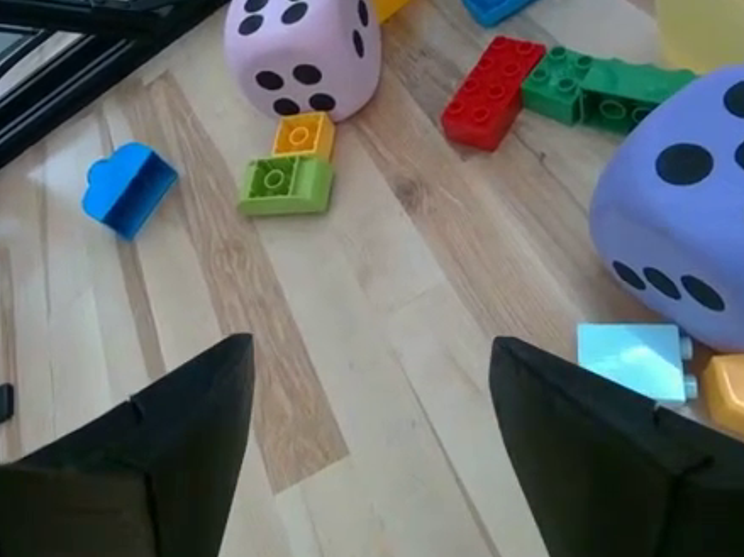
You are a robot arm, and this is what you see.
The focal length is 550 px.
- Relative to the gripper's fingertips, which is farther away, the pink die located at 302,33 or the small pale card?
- The pink die
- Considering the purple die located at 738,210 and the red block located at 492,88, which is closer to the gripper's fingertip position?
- The purple die
